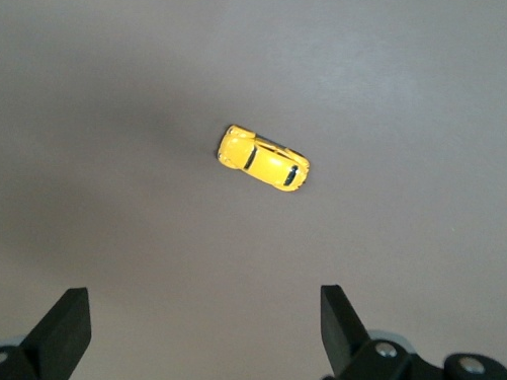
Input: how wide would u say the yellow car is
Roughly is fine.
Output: Approximately 2 inches.
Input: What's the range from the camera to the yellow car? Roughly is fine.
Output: Approximately 17 inches.
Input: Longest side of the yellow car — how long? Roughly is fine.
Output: Approximately 4 inches.
